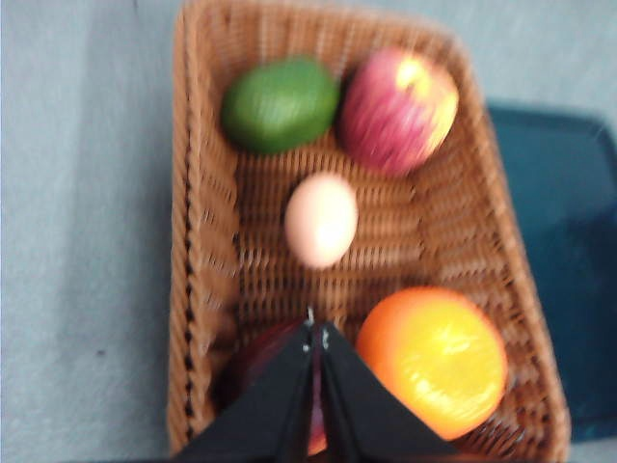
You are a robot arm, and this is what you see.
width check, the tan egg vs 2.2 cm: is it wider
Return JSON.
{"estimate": true}
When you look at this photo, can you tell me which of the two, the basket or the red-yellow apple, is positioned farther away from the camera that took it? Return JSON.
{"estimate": "red-yellow apple"}
